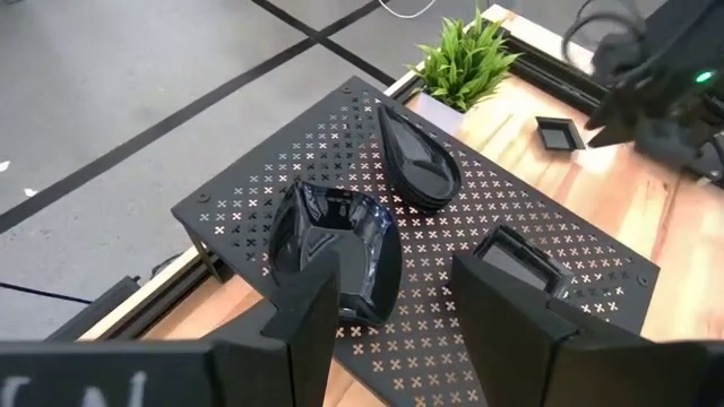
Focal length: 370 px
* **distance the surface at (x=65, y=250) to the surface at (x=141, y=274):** 275 millimeters.
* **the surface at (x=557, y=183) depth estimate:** 509 millimeters.
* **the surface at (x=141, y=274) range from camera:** 1185 millimeters.
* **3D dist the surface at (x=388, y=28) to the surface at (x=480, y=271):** 2272 millimeters.
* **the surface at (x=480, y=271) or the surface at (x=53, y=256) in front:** The surface at (x=480, y=271).
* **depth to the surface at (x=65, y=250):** 1197 millimeters.
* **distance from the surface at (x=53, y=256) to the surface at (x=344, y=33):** 1669 millimeters.
